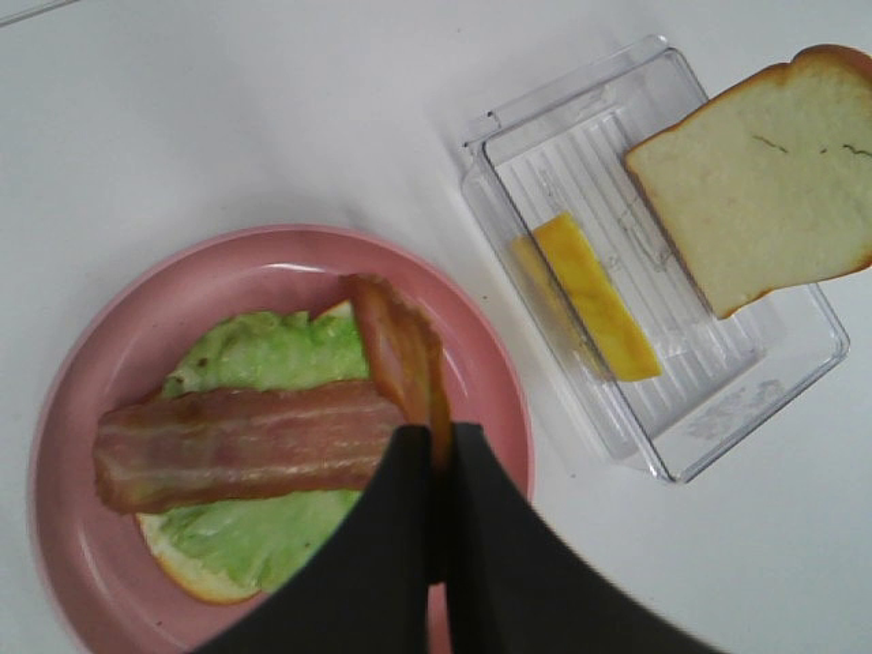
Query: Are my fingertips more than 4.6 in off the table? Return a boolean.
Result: true
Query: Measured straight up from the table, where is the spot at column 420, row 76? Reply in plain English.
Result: Relative to the table, the height of the spot at column 420, row 76 is 0.0 in.
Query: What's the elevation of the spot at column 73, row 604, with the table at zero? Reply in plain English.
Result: The spot at column 73, row 604 is 1.0 in above the table.
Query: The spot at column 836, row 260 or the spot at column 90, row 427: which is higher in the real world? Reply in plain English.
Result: The one that's higher is the spot at column 836, row 260.
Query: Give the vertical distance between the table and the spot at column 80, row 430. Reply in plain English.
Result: The spot at column 80, row 430 is 0.7 in above the table.
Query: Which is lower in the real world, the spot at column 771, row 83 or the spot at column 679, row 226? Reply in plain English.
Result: Of the spot at column 771, row 83 and the spot at column 679, row 226, the spot at column 679, row 226 is lower.
